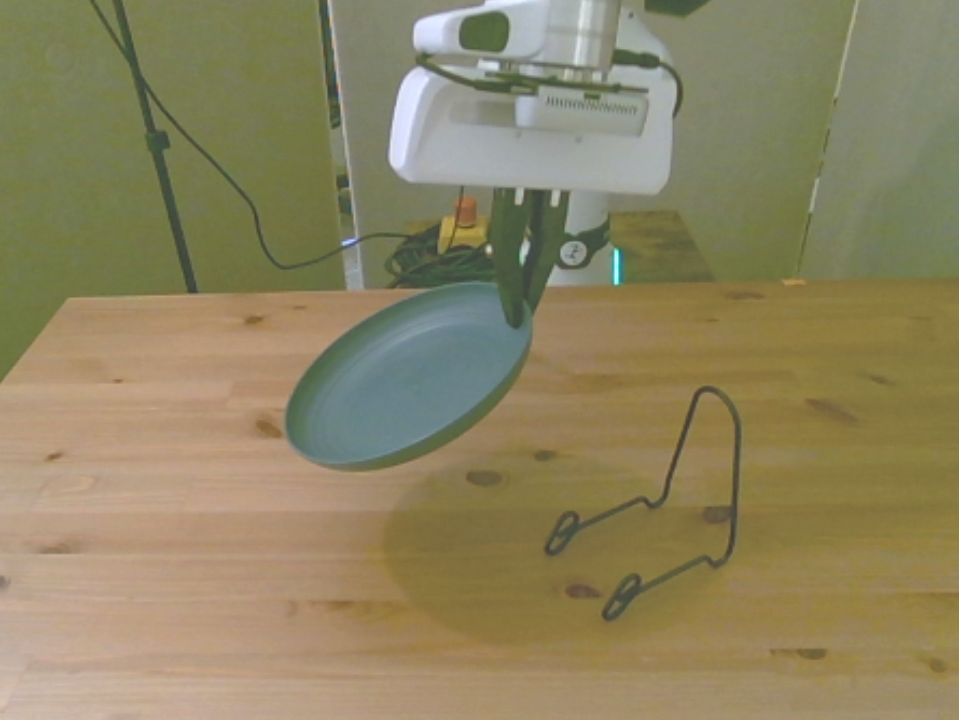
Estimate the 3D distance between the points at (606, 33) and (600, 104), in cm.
5.0
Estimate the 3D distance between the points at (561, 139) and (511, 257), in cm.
8.6
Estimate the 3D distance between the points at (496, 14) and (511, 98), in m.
0.06
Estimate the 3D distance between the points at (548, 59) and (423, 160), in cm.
9.8
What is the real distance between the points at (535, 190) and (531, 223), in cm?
2.2
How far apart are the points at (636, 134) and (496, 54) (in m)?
0.12
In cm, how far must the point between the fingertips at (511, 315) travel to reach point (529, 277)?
3.4
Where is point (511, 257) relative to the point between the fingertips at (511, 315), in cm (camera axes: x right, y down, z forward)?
-0.2, -3.9, -2.7
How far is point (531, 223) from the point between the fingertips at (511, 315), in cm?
7.1
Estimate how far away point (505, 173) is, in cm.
56.0
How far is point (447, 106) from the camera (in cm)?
53.3
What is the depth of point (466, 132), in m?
0.54
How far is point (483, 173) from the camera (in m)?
0.56
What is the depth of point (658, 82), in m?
0.58
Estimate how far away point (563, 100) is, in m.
0.56
